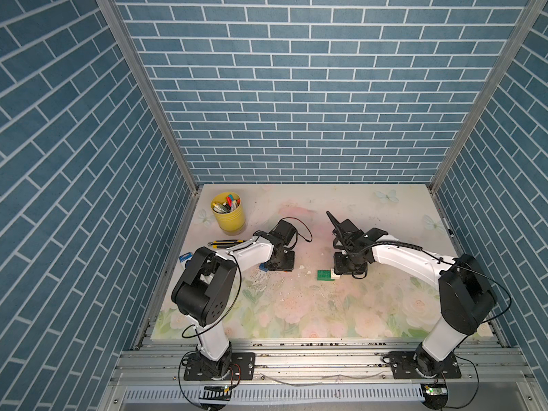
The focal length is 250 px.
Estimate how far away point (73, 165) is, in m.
0.61
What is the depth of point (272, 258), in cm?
70.4
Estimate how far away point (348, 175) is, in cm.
122.8
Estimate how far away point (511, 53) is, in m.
0.80
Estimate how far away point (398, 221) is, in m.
1.11
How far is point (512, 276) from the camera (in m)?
0.81
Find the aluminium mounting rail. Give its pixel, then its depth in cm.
(290, 374), 74.5 cm
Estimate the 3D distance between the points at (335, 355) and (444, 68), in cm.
100.8
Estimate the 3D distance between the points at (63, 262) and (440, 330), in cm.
88.2
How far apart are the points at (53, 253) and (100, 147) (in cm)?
29.9
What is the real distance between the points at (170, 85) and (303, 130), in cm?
50.7
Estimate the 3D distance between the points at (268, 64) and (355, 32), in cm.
28.9
